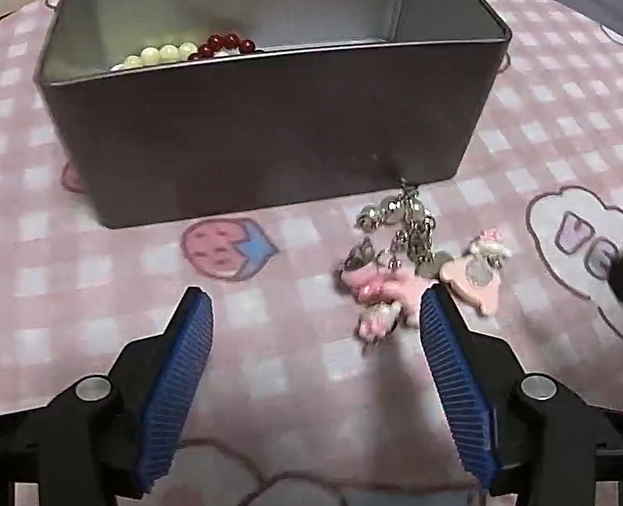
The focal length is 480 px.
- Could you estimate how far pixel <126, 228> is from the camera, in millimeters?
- 164 millimeters.
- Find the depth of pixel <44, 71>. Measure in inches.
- 4.3 inches.
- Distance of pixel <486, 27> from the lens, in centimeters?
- 13.9 centimeters.
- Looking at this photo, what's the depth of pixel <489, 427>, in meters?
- 0.076 meters.
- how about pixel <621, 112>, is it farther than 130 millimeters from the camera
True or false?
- True.
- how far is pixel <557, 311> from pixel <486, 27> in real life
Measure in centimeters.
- 10.2 centimeters.
